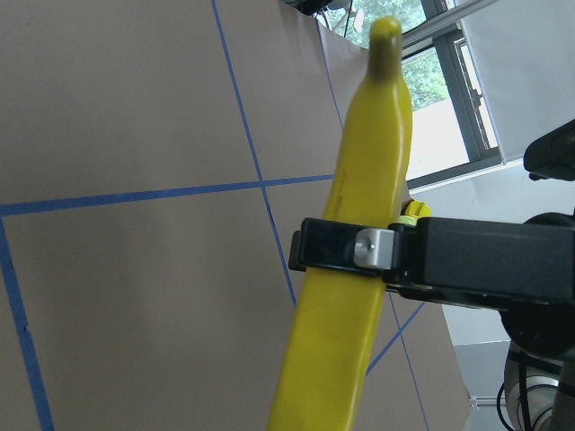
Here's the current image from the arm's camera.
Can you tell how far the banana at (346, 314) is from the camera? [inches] Approx. 7.5 in
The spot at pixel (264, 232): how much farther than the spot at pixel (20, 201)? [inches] Approx. 11.2 in
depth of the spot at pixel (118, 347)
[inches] Approx. 16.1 in
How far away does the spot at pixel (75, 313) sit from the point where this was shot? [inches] Approx. 15.0 in
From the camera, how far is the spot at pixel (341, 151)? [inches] Approx. 8.3 in
